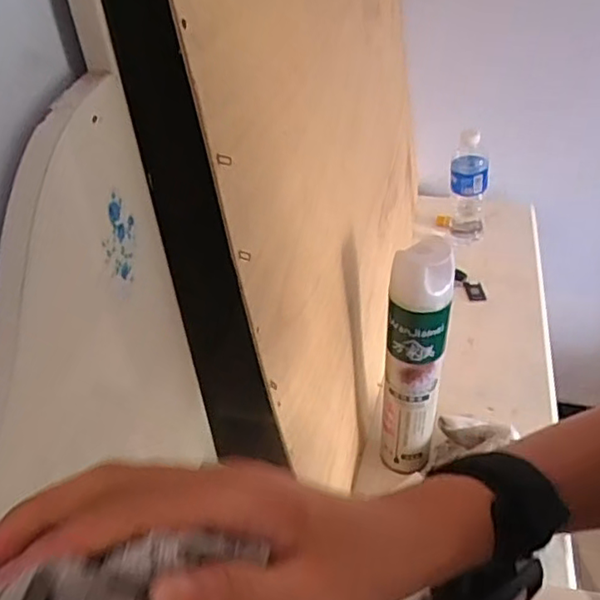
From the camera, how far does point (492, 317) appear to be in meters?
1.053

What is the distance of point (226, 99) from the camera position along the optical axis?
0.355 metres

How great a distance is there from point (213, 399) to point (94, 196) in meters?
0.473

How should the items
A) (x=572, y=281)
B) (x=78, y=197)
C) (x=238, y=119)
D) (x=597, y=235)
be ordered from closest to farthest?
1. (x=78, y=197)
2. (x=238, y=119)
3. (x=597, y=235)
4. (x=572, y=281)

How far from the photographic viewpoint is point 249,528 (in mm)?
213

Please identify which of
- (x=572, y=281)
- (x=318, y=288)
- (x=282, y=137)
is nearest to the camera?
(x=282, y=137)

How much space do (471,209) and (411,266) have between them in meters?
0.635

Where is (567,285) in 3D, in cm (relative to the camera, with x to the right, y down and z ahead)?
(66.0, -3.6, 153.9)

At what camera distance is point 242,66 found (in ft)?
1.207

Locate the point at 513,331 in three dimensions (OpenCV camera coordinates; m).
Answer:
(0.352, 0.053, 1.026)

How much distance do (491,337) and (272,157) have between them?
68.1 centimetres

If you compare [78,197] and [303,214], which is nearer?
[78,197]

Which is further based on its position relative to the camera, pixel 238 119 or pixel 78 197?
pixel 238 119

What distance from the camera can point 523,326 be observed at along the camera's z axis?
1034 mm

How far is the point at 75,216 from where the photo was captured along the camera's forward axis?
305mm

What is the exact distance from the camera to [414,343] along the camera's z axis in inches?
25.91

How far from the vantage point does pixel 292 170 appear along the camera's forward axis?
478 mm

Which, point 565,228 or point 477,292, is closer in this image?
point 477,292

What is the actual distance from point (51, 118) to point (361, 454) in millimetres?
647

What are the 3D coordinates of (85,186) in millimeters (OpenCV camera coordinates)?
(-108, -57, 312)

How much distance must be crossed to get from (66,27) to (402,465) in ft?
2.156

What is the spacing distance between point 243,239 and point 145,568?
0.821 ft

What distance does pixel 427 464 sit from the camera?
80.9cm
